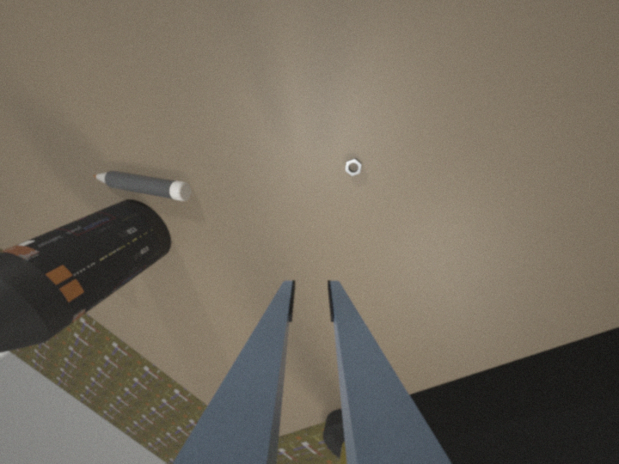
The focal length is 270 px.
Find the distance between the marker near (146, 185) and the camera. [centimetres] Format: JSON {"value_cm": 22.1}
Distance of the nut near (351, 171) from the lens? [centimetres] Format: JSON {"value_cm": 17.9}
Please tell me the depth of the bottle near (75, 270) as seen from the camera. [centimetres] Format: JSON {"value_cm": 18.6}
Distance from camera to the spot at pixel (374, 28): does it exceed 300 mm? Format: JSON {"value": false}
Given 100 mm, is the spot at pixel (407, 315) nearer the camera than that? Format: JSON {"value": false}
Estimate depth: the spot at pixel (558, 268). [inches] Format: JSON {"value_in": 6.8}
